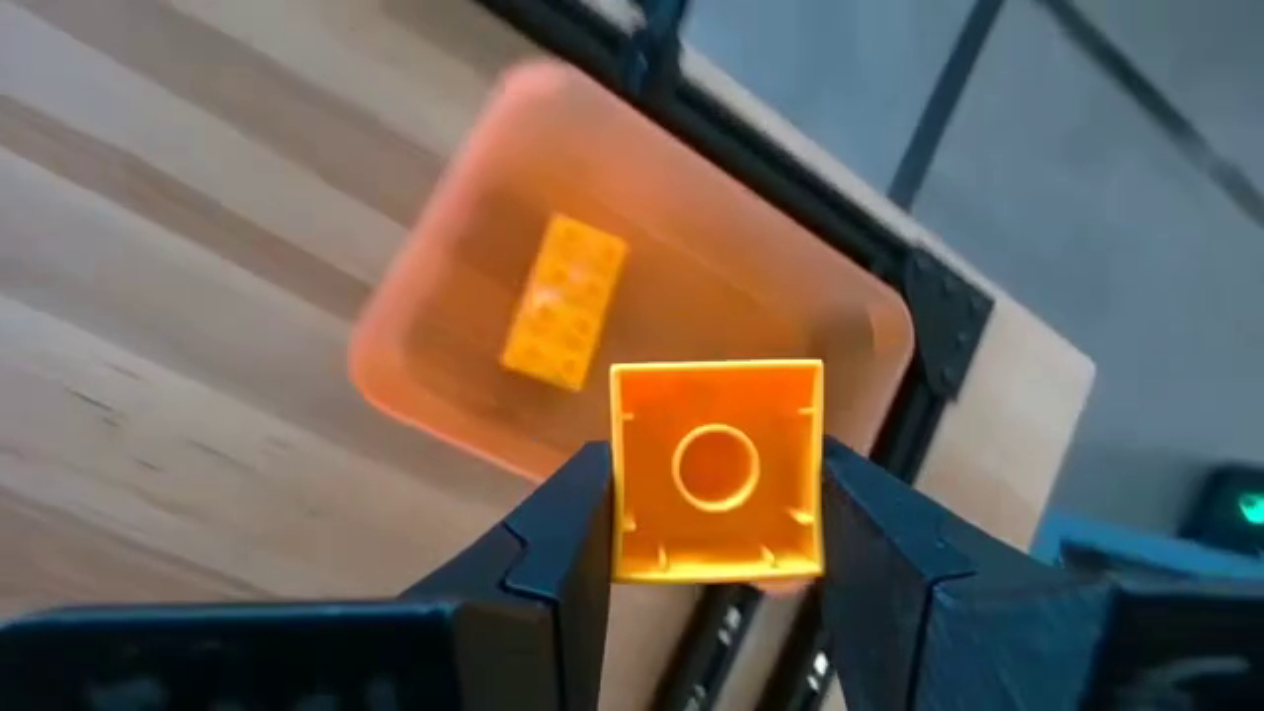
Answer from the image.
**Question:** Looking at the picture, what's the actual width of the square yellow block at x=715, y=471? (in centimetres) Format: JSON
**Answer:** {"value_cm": 3.0}

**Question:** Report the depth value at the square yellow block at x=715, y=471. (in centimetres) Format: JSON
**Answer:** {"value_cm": 9.6}

